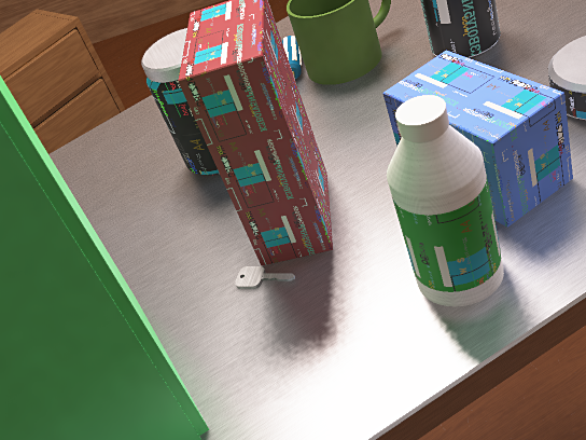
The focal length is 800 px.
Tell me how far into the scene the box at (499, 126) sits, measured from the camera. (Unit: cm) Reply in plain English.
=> Somewhere near 56.6 cm.
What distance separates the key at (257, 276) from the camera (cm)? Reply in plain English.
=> 63.9 cm from the camera.
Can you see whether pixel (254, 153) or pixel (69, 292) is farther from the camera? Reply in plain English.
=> It would be pixel (254, 153).
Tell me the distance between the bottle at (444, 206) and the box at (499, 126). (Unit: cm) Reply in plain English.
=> 9.6 cm or so.
